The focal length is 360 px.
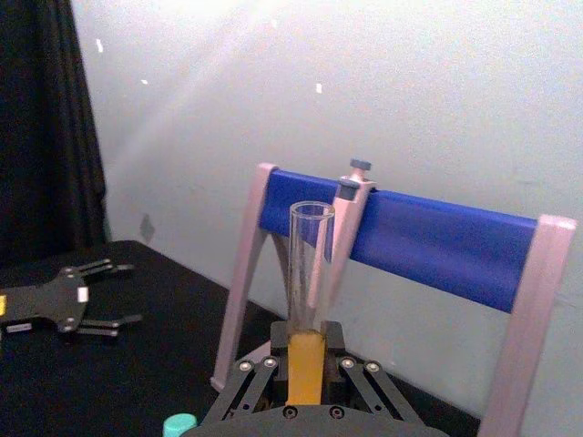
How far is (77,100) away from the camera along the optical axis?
0.874m

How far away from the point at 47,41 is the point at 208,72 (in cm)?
52.0

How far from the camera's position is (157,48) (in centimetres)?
67.7

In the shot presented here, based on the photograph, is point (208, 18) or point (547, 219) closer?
point (547, 219)

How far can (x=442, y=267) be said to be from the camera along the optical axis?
11.10 inches

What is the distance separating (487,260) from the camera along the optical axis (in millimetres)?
261

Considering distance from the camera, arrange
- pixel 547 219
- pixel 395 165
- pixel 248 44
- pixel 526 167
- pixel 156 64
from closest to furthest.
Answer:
pixel 547 219
pixel 526 167
pixel 395 165
pixel 248 44
pixel 156 64

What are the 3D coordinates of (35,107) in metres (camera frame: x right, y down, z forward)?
(-0.605, -0.265, 0.849)

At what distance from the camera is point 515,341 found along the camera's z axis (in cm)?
24.5

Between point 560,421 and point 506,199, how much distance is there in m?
0.232

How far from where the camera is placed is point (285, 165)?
0.534 meters

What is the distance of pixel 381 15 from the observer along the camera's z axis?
39.7 cm

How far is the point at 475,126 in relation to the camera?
0.359m

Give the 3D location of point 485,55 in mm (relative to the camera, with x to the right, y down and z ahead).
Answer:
(188, -157, 341)

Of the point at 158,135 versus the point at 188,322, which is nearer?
the point at 188,322

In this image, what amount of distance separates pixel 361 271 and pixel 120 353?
351mm

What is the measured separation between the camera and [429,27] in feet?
1.206

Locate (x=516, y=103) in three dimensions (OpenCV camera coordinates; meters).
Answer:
(0.213, -0.108, 0.333)

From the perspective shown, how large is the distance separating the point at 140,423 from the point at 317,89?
448 millimetres

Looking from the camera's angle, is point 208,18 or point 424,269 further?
point 208,18

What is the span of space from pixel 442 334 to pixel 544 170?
0.215 m

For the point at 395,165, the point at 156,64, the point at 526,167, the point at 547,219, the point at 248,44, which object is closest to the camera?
the point at 547,219

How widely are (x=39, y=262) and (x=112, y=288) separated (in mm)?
242
